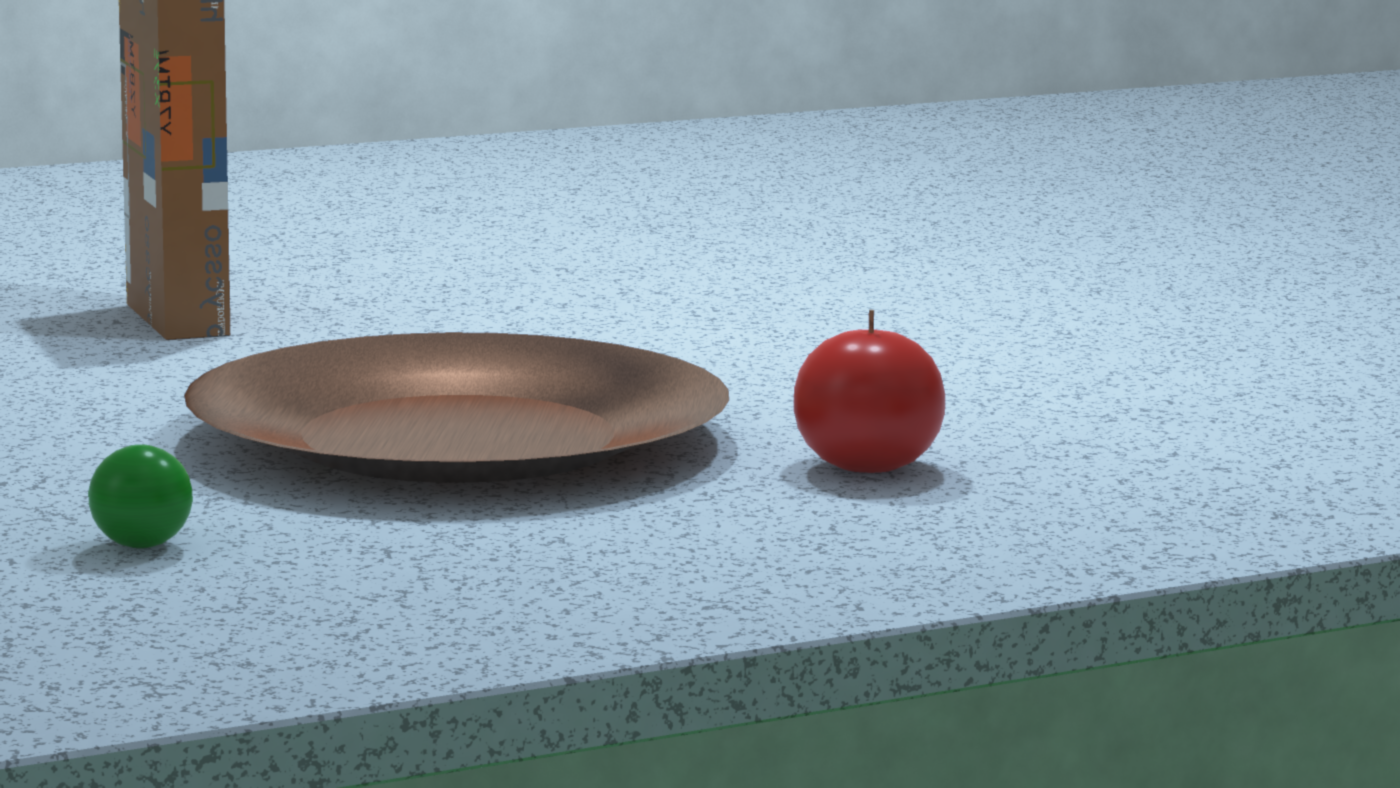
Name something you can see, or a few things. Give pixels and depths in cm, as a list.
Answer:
- ball (140,496): 142.6 cm

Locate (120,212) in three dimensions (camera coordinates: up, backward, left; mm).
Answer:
(112, -2164, 358)

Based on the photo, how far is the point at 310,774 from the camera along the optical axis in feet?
4.101

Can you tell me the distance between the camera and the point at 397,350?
1727 mm

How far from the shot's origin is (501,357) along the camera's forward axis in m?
1.727

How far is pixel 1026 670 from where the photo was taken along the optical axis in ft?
4.553

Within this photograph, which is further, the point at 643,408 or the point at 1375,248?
the point at 1375,248

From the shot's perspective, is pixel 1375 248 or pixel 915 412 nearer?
pixel 915 412

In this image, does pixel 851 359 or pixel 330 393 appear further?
pixel 330 393

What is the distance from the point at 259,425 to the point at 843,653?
0.379m

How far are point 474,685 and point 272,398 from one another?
1.331 feet

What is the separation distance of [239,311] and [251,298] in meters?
0.034

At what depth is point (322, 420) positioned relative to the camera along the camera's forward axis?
164.6 centimetres

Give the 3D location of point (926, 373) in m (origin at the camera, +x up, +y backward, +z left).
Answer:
(0.009, -1.561, -0.101)

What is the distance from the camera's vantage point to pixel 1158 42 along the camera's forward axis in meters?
2.715

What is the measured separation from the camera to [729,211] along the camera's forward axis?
2.194m

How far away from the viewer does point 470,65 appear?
2448 mm

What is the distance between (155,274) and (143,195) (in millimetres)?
45
